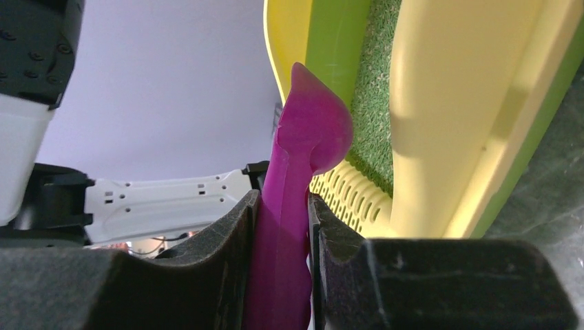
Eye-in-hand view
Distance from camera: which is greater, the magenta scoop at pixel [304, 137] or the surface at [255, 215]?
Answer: The magenta scoop at pixel [304, 137]
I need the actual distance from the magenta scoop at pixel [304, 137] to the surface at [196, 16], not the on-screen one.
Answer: 51.8 centimeters
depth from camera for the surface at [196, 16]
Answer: 56.4 centimeters
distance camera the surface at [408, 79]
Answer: 14.2 centimeters
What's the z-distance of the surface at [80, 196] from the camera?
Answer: 33.4 centimeters
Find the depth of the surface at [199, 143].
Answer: 69.2 centimeters
